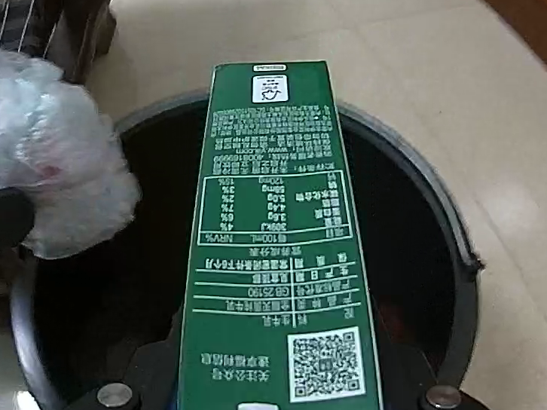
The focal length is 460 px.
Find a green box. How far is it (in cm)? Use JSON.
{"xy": [280, 407], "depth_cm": 7.5}
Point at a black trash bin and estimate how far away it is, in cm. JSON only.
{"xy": [84, 312], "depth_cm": 27.1}
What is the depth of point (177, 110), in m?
0.279
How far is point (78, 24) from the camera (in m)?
0.569
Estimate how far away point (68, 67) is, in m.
0.520
